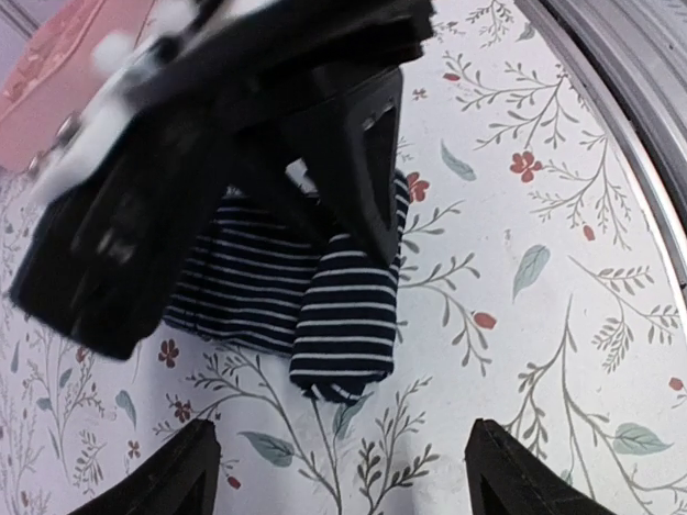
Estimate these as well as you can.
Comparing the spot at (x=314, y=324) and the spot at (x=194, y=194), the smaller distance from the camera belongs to the spot at (x=194, y=194).
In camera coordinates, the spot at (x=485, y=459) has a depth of 8.1 cm.
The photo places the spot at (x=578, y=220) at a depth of 16.2 cm.
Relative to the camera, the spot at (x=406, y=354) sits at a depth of 16.5 cm.
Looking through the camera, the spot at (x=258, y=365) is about 18.3 cm away.
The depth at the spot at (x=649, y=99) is 16.8 cm.
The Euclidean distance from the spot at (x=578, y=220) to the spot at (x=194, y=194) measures 17.4 cm.
